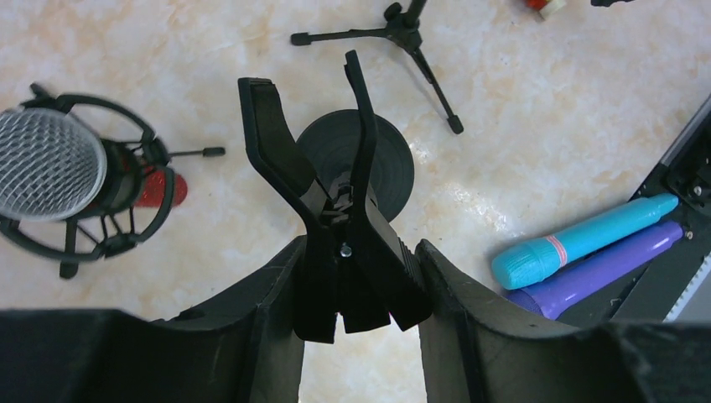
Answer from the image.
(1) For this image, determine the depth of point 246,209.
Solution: That's 38.8 cm.
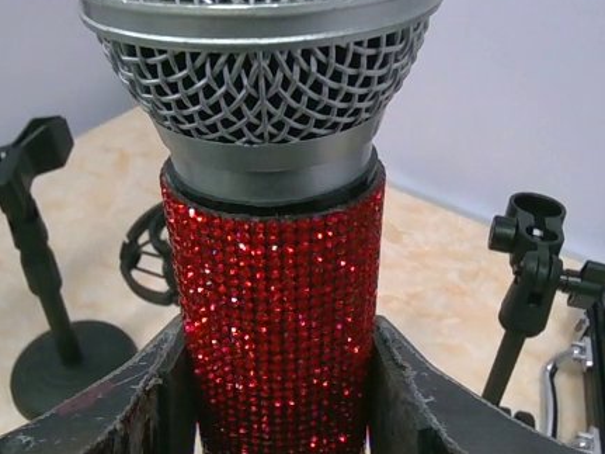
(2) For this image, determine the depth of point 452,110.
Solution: That's 70.2 cm.
